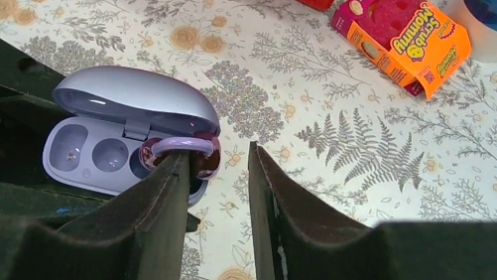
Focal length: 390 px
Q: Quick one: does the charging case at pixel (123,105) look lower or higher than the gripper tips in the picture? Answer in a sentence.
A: The charging case at pixel (123,105) is higher in the picture.
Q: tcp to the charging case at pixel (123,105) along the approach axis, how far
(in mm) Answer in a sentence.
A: Only counting the approach direction, the charging case at pixel (123,105) is forward of the fingertip plane by 7mm.
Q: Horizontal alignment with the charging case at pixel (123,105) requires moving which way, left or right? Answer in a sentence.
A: From the hand's current position, the charging case at pixel (123,105) is to the left.
